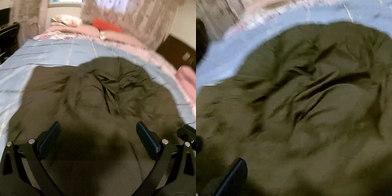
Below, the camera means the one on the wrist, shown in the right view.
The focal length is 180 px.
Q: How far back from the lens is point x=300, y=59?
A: 246 mm
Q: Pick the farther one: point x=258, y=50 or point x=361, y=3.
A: Point x=361, y=3
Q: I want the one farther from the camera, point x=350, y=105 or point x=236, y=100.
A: Point x=236, y=100
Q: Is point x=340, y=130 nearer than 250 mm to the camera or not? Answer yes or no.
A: Yes
